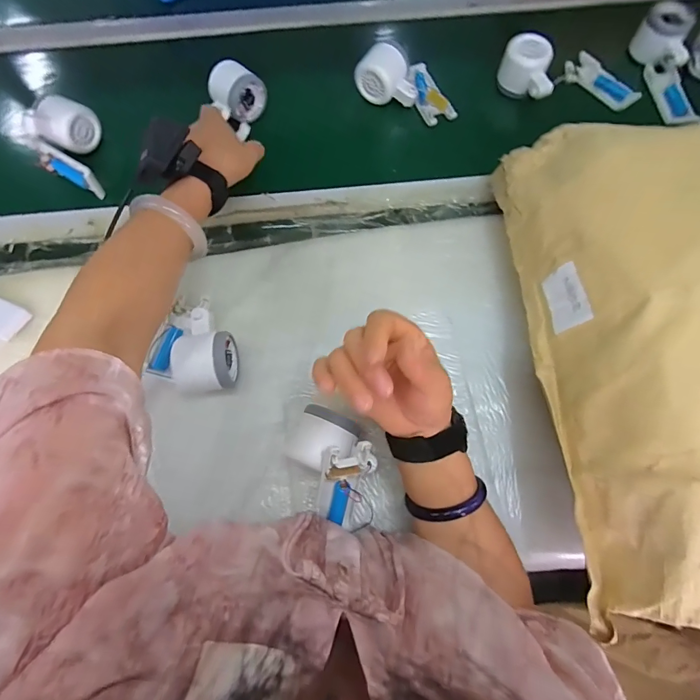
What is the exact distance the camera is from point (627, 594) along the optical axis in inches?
11.91

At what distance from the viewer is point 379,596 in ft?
0.900

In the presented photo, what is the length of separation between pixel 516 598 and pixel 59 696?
32.6 centimetres

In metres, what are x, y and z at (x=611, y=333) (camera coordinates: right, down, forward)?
(0.217, -0.014, 0.335)

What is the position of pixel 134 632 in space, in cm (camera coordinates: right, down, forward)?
(-9.9, 13.0, 19.1)

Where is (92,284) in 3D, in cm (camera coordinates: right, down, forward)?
(-18.9, -4.8, 29.7)

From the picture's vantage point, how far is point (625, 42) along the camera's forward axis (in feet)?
1.848

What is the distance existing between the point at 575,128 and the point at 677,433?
0.314 metres

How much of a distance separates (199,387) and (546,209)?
1.293 ft

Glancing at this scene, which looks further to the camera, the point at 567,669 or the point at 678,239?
the point at 678,239

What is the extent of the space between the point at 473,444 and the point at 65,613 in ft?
1.139

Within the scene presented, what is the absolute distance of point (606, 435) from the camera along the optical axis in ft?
1.066

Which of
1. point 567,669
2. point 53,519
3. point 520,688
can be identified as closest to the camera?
point 53,519

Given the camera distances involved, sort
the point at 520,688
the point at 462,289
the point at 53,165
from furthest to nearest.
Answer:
1. the point at 53,165
2. the point at 462,289
3. the point at 520,688

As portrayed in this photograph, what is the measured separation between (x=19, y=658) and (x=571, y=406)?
378mm

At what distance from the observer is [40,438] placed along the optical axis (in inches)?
8.33

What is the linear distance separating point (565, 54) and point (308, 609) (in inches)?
30.63

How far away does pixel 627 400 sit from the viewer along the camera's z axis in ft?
1.037

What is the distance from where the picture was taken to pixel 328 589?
0.262 m

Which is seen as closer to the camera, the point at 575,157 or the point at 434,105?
the point at 575,157

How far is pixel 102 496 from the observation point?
215mm

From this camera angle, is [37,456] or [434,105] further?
[434,105]

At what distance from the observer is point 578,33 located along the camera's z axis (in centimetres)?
58.6
